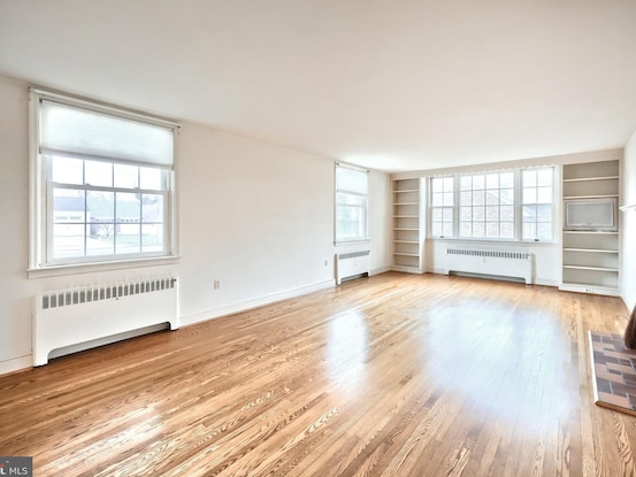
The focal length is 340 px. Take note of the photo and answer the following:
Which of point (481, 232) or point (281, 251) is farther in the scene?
point (481, 232)

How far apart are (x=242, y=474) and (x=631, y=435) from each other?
2310mm

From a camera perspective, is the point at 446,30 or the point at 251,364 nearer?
the point at 446,30

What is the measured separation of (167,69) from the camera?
108 inches

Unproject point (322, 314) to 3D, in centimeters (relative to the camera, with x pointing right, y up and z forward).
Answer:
(7, -105, 474)

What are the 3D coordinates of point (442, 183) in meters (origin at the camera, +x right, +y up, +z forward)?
(2.95, 1.31, 8.10)

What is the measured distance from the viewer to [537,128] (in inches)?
172

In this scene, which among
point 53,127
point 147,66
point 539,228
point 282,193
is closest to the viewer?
point 147,66

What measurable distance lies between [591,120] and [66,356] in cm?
623

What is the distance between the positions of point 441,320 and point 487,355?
1164 millimetres

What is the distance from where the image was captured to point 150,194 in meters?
3.95

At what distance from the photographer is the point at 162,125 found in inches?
156

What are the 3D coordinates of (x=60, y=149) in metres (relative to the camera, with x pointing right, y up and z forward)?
(-2.40, 0.83, 3.21)

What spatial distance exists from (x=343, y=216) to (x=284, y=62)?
15.3ft

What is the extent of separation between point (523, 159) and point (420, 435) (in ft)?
20.4

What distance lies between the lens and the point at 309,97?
3.33 metres

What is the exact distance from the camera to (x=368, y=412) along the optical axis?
2.32 m

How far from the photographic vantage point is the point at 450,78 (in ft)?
9.41

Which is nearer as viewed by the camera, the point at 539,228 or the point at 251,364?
the point at 251,364

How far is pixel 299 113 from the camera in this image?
383cm

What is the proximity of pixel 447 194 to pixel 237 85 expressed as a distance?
6.25 meters

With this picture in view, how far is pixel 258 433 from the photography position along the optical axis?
6.84 feet

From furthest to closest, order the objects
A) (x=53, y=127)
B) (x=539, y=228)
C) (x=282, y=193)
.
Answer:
(x=539, y=228)
(x=282, y=193)
(x=53, y=127)
